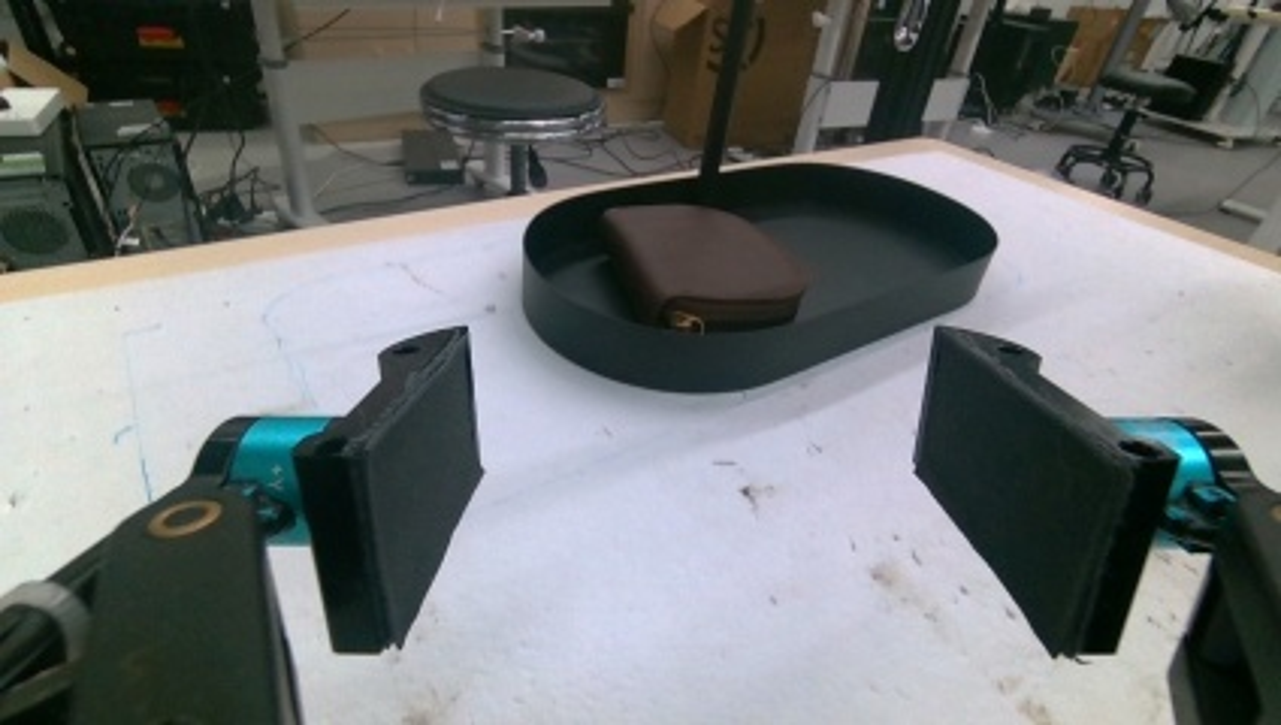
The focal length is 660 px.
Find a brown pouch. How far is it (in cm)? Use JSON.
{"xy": [714, 279], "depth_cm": 29.5}
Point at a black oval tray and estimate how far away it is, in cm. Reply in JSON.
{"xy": [895, 249], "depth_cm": 42.8}
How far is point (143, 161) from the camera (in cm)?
127.2
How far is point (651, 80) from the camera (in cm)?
281.4
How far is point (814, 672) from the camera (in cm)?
18.0
